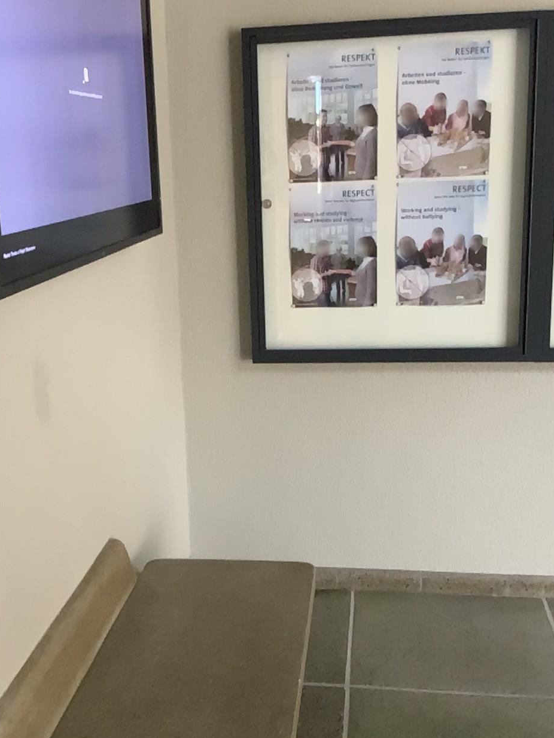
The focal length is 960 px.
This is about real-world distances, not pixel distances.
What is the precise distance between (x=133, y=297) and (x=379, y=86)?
43.9 inches

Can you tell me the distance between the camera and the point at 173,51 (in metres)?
3.24

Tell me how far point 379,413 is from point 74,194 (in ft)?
5.70

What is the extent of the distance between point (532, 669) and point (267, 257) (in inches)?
62.6

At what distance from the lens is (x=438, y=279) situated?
3.31 m

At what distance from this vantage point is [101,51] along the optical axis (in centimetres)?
221

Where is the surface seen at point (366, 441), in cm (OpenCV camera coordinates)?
(32, 26, 348)

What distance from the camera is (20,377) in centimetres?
196

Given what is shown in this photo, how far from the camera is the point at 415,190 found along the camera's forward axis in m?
3.25

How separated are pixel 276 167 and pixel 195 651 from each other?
1696 millimetres

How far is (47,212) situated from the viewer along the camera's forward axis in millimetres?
1855

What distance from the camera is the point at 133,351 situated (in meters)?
2.81

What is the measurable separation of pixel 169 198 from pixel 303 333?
670mm

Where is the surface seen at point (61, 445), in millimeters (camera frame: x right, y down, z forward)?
(-502, 178, 2204)

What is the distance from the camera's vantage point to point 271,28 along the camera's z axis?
10.4 ft

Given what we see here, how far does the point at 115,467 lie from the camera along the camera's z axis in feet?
8.62

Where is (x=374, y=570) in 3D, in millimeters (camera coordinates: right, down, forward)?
(363, 750, 3570)
